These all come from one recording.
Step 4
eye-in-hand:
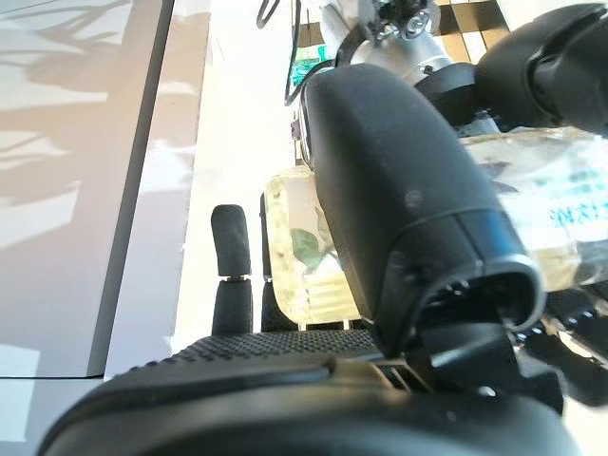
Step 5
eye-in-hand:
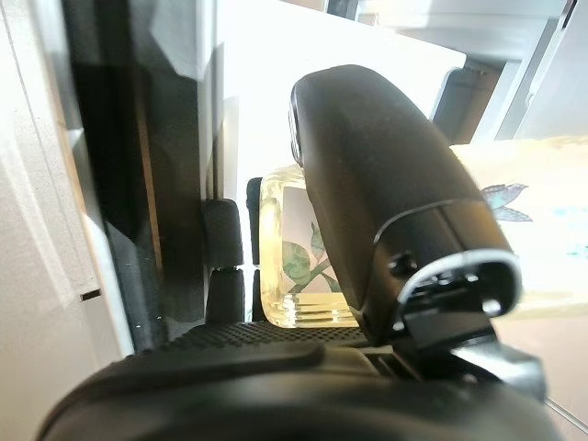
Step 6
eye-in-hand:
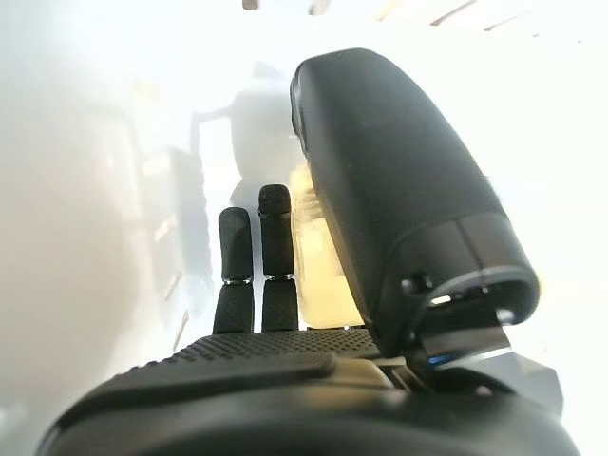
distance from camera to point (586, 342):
0.224 m
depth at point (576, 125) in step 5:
0.256 m
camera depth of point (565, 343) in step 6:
0.236 m
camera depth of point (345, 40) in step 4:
0.185 m
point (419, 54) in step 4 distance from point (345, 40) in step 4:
0.048 m
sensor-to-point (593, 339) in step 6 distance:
0.220 m
